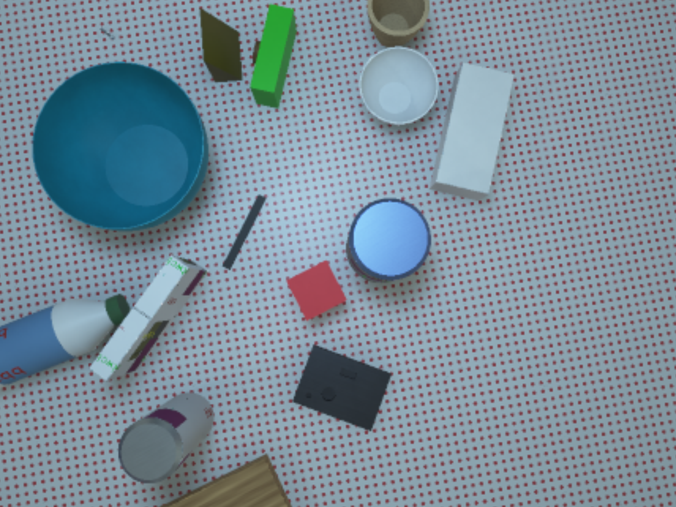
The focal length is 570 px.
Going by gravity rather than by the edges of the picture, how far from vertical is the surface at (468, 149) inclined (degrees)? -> 90°
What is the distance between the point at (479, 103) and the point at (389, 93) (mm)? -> 100 mm
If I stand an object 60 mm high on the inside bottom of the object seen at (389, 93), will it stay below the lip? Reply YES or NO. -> NO
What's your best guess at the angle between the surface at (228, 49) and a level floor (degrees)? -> 63°
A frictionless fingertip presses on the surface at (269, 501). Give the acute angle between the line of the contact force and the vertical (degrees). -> 0°
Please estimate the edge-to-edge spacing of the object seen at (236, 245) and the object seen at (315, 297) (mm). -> 63 mm
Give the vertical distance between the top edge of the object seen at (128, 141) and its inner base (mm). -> 83 mm
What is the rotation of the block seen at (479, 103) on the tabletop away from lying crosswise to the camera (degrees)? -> 77°
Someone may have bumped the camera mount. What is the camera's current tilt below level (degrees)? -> 86°
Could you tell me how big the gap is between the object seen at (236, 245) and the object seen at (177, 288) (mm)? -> 16 mm
